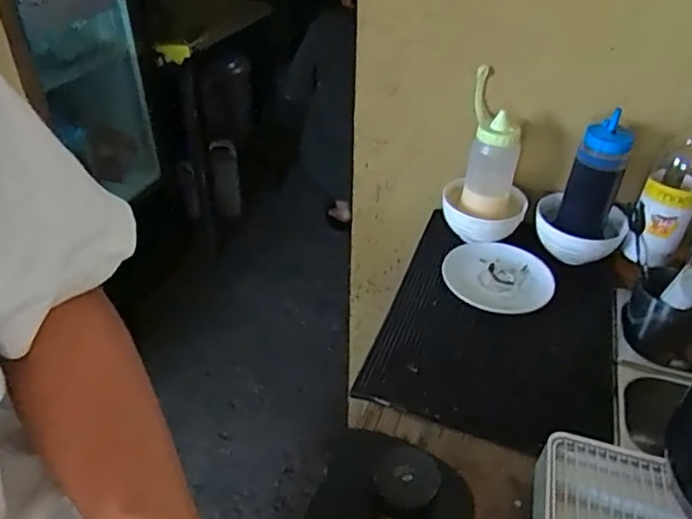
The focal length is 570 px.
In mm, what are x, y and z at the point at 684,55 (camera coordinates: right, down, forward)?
(465, -280, 776)

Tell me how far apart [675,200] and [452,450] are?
46.6cm

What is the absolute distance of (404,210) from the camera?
1.034 metres

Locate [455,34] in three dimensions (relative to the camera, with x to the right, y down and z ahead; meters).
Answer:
(0.169, -0.347, 0.872)

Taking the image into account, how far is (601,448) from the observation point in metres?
0.525

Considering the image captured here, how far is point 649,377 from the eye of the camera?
0.687 metres

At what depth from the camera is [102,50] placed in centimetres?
148.9

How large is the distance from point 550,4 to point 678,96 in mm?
231

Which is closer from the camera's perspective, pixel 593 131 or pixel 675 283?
pixel 675 283

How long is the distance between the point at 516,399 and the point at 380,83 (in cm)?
53.2

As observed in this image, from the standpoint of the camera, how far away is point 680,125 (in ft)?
2.796

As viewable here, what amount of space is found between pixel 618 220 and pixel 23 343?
0.823 m

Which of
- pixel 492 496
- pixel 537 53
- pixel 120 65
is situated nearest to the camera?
pixel 492 496

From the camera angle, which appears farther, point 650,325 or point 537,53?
point 537,53

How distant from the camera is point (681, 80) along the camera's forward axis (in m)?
0.804

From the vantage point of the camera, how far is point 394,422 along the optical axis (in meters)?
0.619

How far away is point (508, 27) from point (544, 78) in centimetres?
9.8

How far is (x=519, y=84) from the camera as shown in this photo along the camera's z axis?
35.14 inches

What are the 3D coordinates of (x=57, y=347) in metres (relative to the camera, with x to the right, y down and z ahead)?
(-0.159, 0.049, 0.311)

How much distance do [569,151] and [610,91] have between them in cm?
10.3

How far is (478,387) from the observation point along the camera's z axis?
79.0cm

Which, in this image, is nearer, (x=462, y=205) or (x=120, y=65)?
(x=462, y=205)

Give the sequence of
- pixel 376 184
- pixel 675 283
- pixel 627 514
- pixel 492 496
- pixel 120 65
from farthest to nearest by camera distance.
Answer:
pixel 120 65
pixel 376 184
pixel 675 283
pixel 492 496
pixel 627 514
